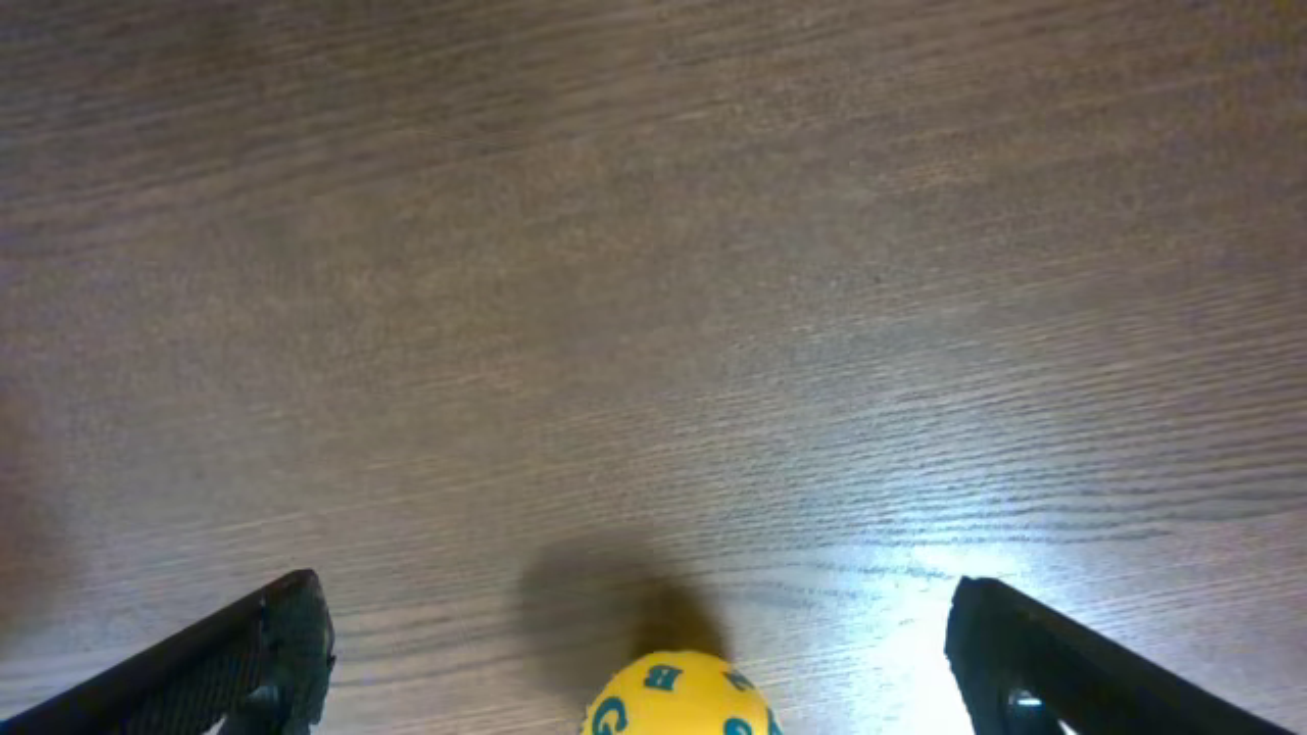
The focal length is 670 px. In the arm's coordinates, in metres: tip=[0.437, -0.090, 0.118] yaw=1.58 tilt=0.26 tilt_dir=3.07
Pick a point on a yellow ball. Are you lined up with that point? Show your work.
Yellow ball: pixel (679, 695)
Spot straight below the gripper: (641, 406)
Gap right in the image ≈ 0.011 m
Gap up in the image ≈ -0.077 m
Image right, in the arm's axes = (cos(yaw), sin(yaw)) = (cos(1.58), sin(1.58)) = (-0.009, 1.000)
Image up, in the arm's axes = (-sin(yaw), cos(yaw)) = (-1.000, -0.009)
Move = gap right × image right + gap up × image up = 0.011 × (-0.009, 1.000) + (-0.077) × (-1.000, -0.009) = (0.077, 0.012) m
Target = tip + move = (0.437, -0.090) + (0.077, 0.012) = (0.514, -0.078) m
Length of the move = √(0.077² + 0.012²) = 0.078 m
Lined up (within 0.02 m)? 0.078 ≥ 0.02, so no
